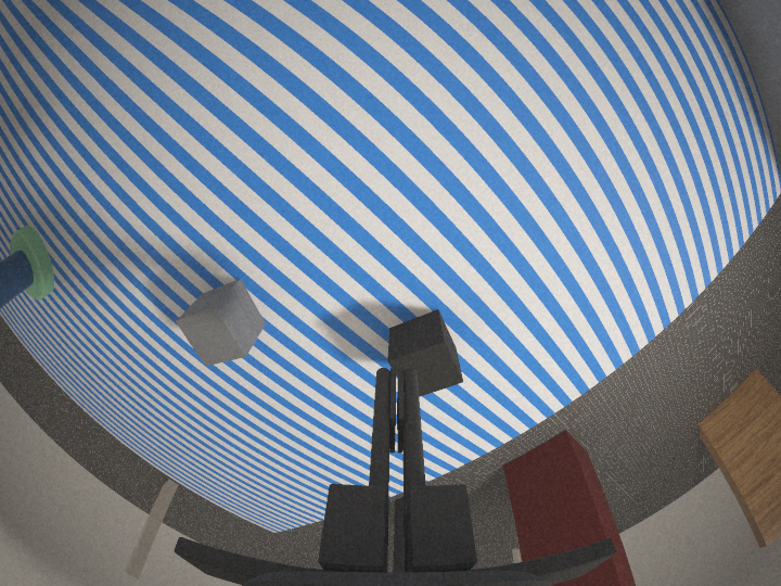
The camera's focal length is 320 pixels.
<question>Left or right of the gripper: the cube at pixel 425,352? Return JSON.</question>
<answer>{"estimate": "right"}</answer>
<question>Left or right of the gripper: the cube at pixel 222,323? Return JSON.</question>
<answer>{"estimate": "left"}</answer>
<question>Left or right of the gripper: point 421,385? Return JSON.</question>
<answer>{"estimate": "right"}</answer>
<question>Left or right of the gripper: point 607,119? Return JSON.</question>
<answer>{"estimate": "right"}</answer>
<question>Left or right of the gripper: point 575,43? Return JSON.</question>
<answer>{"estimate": "right"}</answer>
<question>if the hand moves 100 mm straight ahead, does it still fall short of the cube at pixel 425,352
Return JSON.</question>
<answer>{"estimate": false}</answer>
